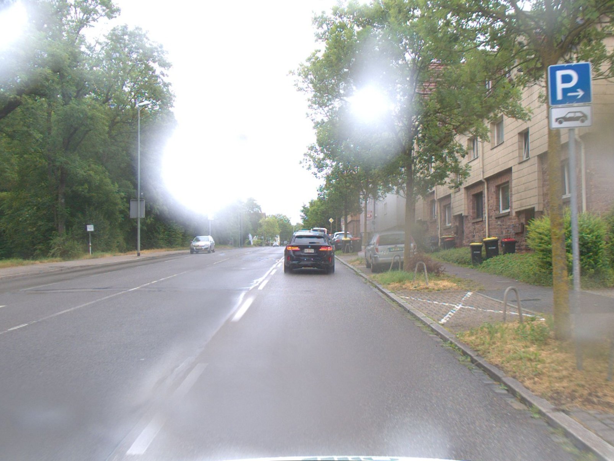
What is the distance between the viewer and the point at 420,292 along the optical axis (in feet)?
49.8

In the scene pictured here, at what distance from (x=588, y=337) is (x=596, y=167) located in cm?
1206

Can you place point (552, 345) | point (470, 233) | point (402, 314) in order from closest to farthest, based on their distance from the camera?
point (552, 345) < point (402, 314) < point (470, 233)

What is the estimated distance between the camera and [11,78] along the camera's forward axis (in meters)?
26.0

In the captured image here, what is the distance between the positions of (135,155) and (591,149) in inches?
1617

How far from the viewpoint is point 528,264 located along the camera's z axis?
58.3ft

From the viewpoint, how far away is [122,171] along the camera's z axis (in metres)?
56.7

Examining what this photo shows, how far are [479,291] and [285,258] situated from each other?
9.01 m

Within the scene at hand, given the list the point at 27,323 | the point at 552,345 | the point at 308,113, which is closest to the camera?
the point at 552,345

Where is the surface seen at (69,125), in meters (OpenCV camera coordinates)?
(-15.59, -6.57, 40.89)

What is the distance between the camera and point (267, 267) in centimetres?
2555

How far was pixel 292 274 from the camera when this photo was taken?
2213cm

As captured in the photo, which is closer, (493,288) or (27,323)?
(27,323)

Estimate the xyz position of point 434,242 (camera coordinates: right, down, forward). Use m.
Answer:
(7.58, 0.67, 36.51)

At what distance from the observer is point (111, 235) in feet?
158

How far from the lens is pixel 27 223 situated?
47.5 metres

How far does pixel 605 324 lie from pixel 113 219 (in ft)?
141

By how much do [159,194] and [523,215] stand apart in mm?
36846

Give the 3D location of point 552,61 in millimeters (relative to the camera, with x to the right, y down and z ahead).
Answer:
(2575, -1690, 6437)

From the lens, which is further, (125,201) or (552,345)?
(125,201)

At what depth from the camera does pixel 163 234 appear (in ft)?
212

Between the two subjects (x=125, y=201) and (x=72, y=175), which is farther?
(x=125, y=201)

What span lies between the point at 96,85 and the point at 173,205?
2310 centimetres
